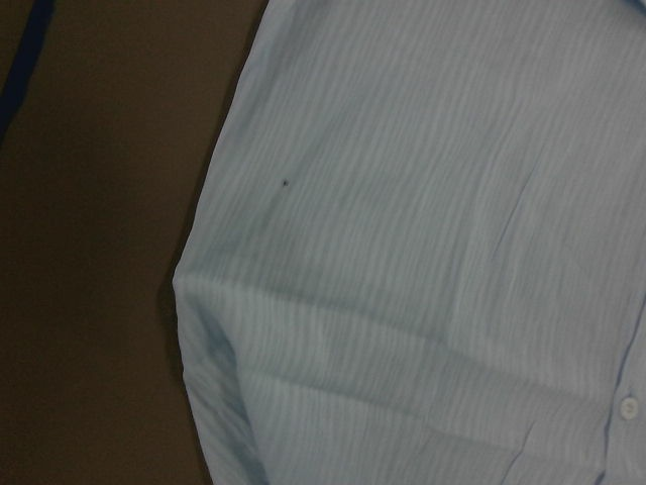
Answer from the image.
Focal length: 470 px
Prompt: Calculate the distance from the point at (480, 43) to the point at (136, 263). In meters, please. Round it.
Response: 0.20m

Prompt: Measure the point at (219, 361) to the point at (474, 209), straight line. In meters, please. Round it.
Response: 0.15m

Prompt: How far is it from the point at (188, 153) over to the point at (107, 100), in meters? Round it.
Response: 0.04m

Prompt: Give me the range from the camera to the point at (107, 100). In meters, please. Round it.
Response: 0.21m

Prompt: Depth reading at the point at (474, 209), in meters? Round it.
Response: 0.24m

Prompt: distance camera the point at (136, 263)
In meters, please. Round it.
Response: 0.21m

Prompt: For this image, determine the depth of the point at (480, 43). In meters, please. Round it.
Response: 0.24m

